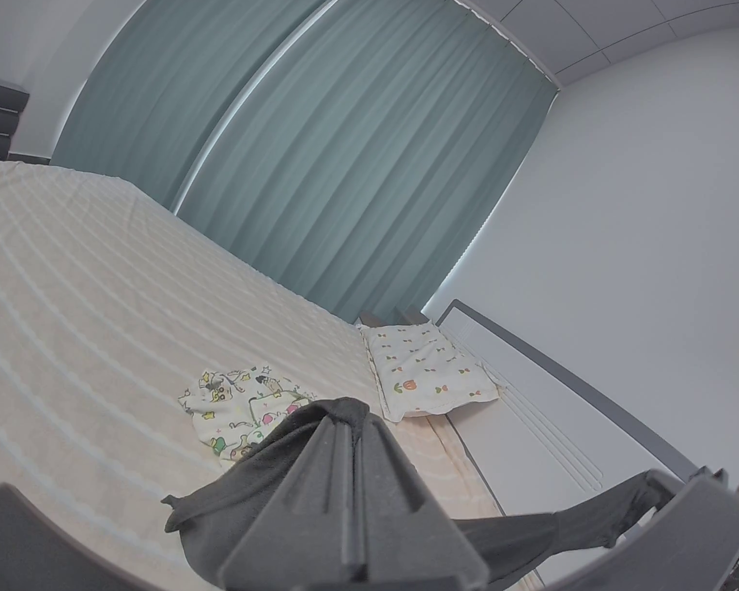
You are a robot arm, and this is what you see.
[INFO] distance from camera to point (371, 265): 1.65 meters
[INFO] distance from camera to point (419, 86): 1.35 meters
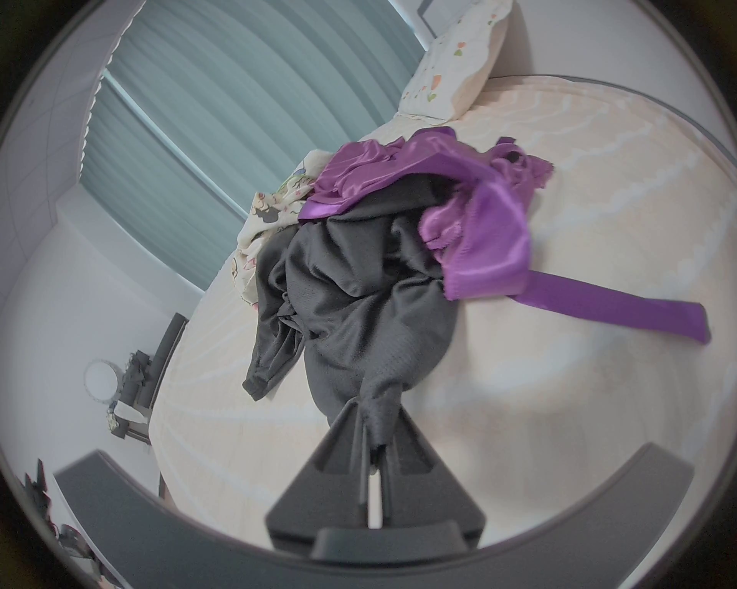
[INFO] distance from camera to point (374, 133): 0.80 meters
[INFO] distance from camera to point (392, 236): 0.14 meters
